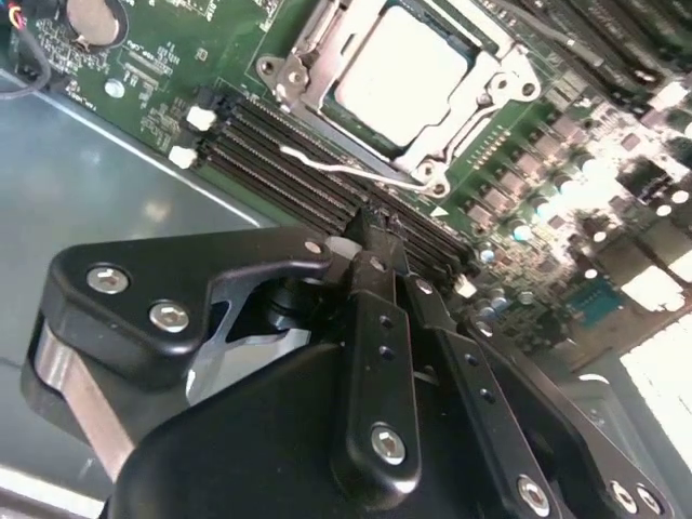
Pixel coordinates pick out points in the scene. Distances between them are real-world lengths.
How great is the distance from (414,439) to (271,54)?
0.16m

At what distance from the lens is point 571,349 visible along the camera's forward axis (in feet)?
0.73

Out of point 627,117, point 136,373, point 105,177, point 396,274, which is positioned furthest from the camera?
point 105,177

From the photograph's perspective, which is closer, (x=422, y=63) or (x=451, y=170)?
(x=422, y=63)

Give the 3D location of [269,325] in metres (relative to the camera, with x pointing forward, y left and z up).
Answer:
(0.107, 0.018, -0.017)

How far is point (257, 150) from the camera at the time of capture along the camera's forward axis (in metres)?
0.20

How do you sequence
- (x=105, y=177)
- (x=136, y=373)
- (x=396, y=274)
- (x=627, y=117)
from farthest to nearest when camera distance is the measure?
(x=105, y=177) > (x=627, y=117) > (x=396, y=274) > (x=136, y=373)

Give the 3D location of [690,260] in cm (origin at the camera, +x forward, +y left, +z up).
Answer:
(18.6, -15.2, -0.1)

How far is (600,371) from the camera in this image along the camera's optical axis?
212mm

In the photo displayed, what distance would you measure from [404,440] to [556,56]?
0.17 metres

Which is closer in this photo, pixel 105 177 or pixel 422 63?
pixel 422 63

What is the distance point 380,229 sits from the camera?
0.15 m

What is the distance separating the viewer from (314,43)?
16.7cm

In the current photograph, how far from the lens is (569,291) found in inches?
9.15

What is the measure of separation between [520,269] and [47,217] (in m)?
0.25

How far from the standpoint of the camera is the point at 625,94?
170 millimetres

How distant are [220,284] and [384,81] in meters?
0.12

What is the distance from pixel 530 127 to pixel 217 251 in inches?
6.06

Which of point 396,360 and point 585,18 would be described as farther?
point 585,18

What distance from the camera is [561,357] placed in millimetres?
227

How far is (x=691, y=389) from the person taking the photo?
6.91 inches

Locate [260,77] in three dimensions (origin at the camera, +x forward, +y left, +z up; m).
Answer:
(0.181, 0.036, 0.076)

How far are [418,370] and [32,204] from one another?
217 mm
